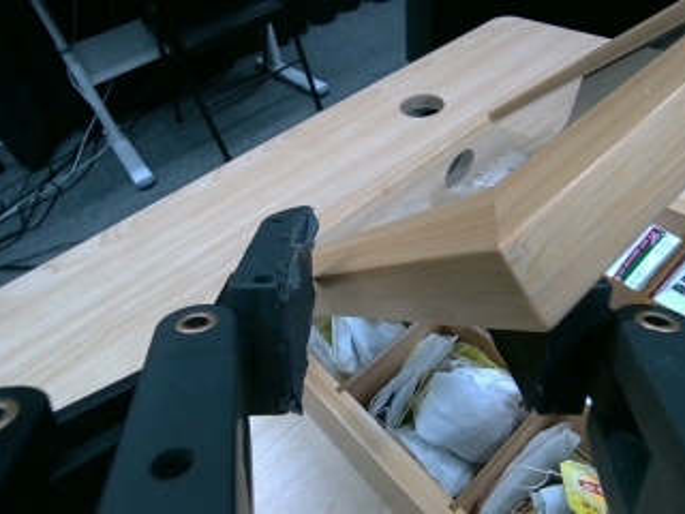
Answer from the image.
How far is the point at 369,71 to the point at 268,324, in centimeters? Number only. 219.3
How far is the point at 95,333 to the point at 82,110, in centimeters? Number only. 198.1
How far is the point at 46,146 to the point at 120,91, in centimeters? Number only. 37.5
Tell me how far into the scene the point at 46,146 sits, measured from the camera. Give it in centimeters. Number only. 192.5
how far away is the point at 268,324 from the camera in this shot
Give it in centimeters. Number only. 8.2
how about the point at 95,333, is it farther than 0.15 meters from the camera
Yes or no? Yes.
